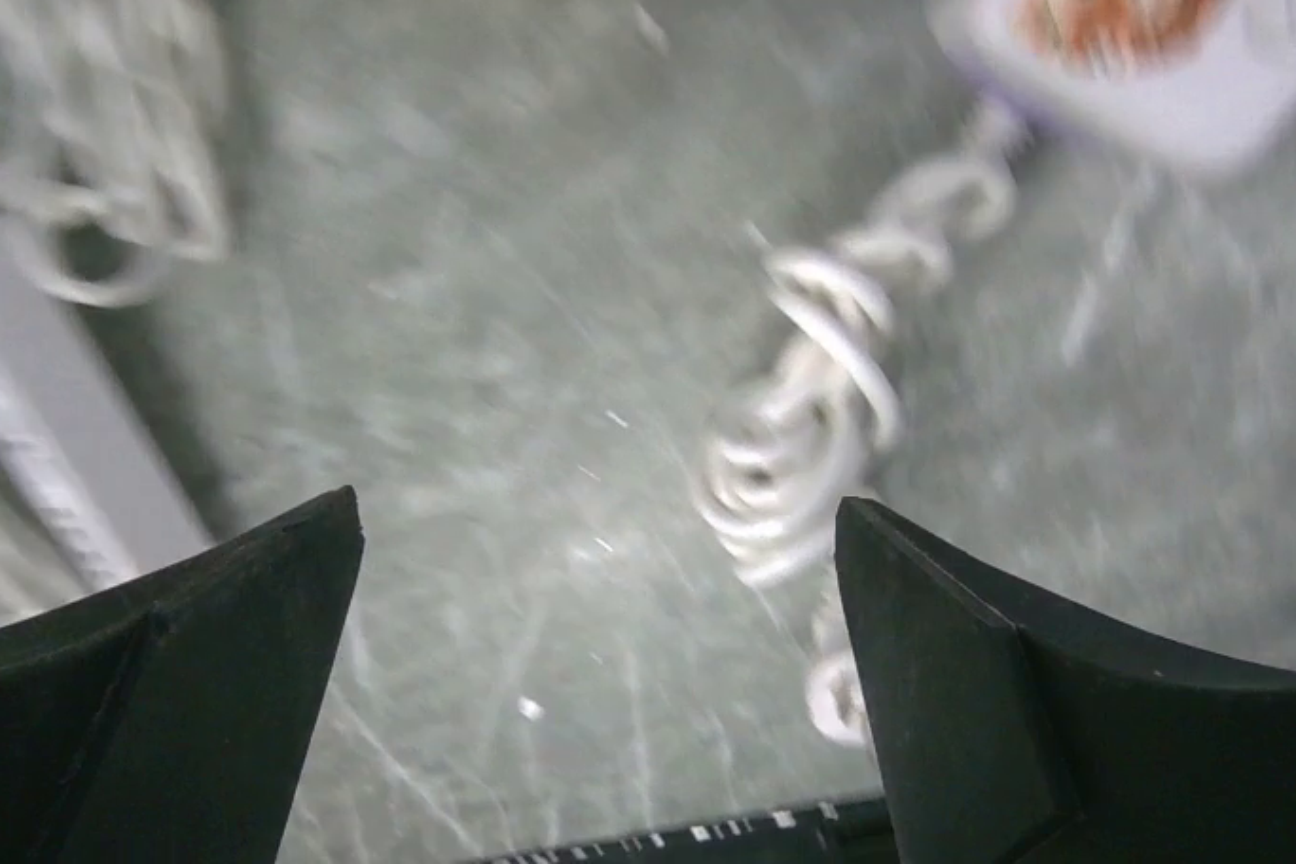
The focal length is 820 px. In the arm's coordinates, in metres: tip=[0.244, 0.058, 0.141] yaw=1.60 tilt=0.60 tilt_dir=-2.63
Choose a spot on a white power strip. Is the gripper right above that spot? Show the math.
White power strip: at (10, 353)
Where the gripper would land: (738, 334)
Offset right in the image ≈ -0.256 m
Offset up in the image ≈ -0.014 m
Image right, in the arm's axes = (cos(yaw), sin(yaw)) = (cos(1.60), sin(1.60)) = (-0.029, 1.000)
Image up, in the arm's axes = (-sin(yaw), cos(yaw)) = (-1.000, -0.029)
Move = offset right × image right + offset up × image up = -0.256 × (-0.029, 1.000) + (-0.014) × (-1.000, -0.029) = (0.021, -0.256) m
Goal = tip + move = (0.244, 0.058) + (0.021, -0.256) = (0.265, -0.198) m
Length of the move = √(0.021² + (-0.256)²) = 0.257 m
Lined up (within 0.02 m)? 0.257 ≥ 0.02, so no
